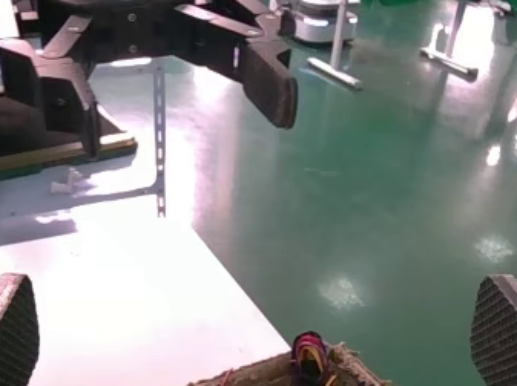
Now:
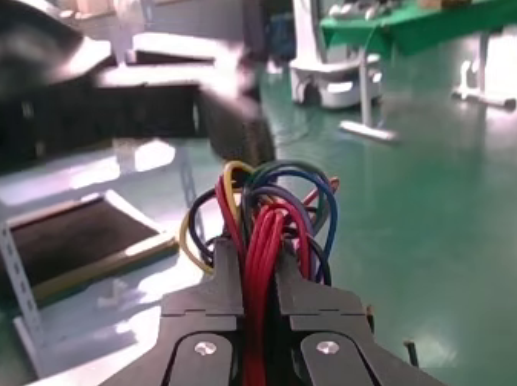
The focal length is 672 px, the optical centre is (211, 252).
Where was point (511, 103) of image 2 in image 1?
[473, 73]
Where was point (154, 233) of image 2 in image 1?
[115, 130]
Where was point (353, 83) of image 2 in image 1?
[329, 21]
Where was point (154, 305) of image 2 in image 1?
[103, 199]
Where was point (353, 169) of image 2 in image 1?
[312, 104]
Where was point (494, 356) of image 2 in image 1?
[404, 303]
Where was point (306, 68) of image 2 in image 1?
out of view
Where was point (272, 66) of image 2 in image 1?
out of view
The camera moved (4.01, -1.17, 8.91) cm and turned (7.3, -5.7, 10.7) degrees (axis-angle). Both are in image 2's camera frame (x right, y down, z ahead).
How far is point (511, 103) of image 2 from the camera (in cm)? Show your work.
Match in image 1: (473, 73)
Lens distortion: small
Corrected for the turn = (473, 73) rotated by (-7.3, 5.7, -10.7) degrees = (513, 104)
Disparity in x = 513 - 511 = 2 px, too small to triangulate
Depth by eye: about 417.2 cm
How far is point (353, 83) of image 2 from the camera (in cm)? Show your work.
Match in image 1: (329, 21)
Lens distortion: small
Corrected for the turn = (329, 21) rotated by (-7.3, 5.7, -10.7) degrees = (357, 86)
Disparity in x = 357 - 353 = 4 px, too small to triangulate
Depth by eye: about 450.3 cm
